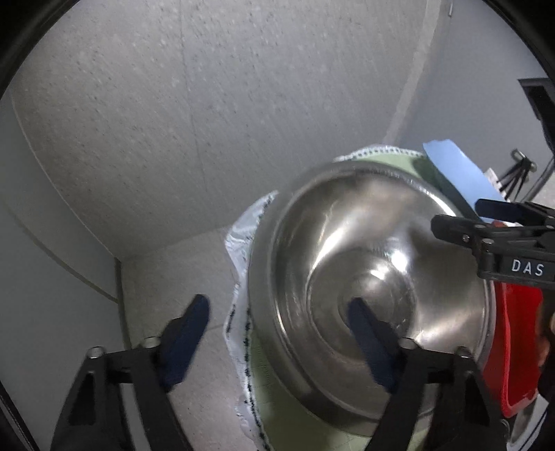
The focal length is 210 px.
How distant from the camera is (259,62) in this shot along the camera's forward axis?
44.7 cm

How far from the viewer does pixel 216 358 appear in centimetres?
98.5

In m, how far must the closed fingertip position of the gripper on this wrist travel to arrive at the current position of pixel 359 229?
0.093

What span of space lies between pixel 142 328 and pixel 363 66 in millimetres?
1553

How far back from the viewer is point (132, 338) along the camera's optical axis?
2.848 ft

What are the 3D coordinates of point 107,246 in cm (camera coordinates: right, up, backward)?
(-74.0, -2.5, -71.0)

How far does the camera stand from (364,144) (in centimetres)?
93.5

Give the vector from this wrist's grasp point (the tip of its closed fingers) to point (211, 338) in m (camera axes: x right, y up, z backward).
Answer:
(-0.369, -0.497, -0.908)

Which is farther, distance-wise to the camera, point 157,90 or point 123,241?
point 123,241

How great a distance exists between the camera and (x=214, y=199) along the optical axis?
2.717ft

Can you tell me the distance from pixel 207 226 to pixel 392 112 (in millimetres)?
1054

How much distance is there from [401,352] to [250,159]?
2.555 feet

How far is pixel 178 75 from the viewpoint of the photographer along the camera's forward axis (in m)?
0.381

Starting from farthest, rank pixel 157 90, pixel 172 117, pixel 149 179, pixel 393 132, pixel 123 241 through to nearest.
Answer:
1. pixel 393 132
2. pixel 123 241
3. pixel 149 179
4. pixel 172 117
5. pixel 157 90

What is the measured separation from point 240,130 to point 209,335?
3.296ft

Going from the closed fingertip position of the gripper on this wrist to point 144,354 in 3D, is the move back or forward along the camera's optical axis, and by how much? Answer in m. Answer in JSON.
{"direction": "back", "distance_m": 0.072}

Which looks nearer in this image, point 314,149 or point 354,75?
point 354,75

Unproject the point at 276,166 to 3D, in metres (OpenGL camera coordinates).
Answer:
(-0.012, 0.296, -0.831)

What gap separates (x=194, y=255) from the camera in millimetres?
1047

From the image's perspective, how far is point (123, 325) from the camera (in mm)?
867

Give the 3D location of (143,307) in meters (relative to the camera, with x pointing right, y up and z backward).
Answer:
(-0.725, -0.360, -0.938)

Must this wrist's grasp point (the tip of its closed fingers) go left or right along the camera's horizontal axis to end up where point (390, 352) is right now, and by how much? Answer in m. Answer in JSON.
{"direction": "right", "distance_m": 0.041}

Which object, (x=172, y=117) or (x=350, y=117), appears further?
(x=350, y=117)

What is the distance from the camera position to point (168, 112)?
456mm

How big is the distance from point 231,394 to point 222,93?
1.277m

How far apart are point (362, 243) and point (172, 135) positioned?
0.605 m

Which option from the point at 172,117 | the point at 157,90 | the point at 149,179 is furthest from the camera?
the point at 149,179
